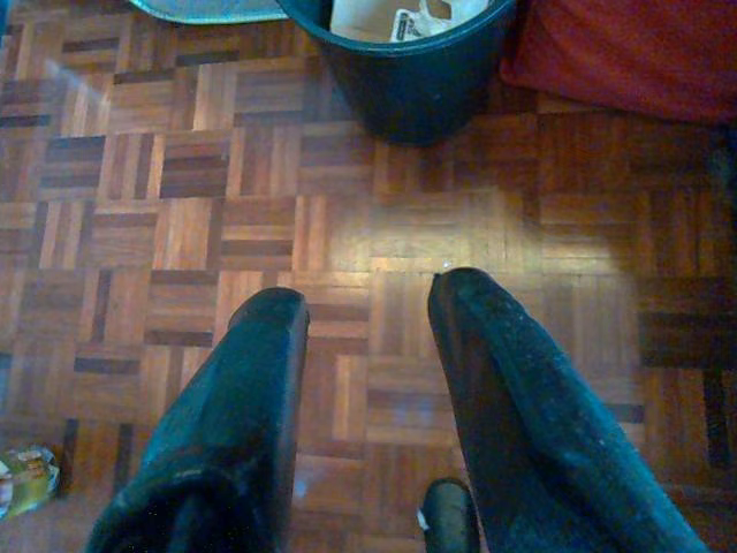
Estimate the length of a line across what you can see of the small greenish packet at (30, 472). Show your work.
True size ≈ 9.4 cm
Edges: (30, 446), (30, 509)
Size in pixels = 509 - 446 = 63 px
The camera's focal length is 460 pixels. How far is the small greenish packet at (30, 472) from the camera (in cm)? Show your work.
Distance = focal length · true size / size in pixels = 460 · 9.4 / 63 = 68.6 cm
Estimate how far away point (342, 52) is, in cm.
46.6
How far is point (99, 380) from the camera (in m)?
0.782
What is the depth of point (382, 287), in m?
0.721
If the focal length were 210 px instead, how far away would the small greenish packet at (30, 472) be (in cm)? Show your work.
Distance = focal length · true size / size in pixels = 210 · 9.4 / 63 = 31.3 cm
